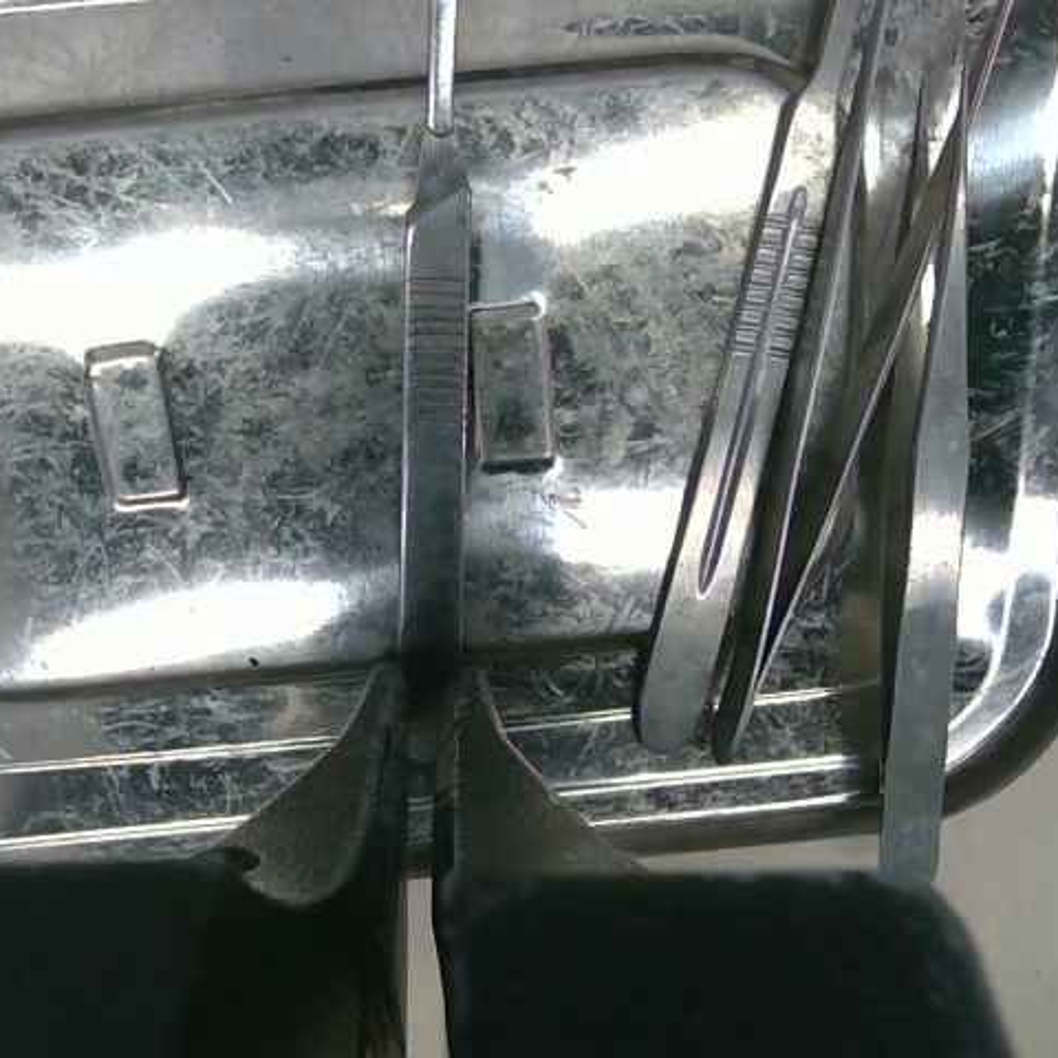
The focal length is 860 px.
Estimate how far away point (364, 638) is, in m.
0.147
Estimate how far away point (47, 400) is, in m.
0.134
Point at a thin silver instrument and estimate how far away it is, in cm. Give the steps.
Position in the image: (708, 549)
Endpoints: (724, 367), (784, 382)
Size in the image = √((784 - 724)² + (382 - 367)²) = 62 px
Physical size ≈ 1.0 cm
Depth = focal length × physical size / size in the image = 860 × 1.0 / 62 = 13.9 cm
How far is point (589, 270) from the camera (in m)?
0.130
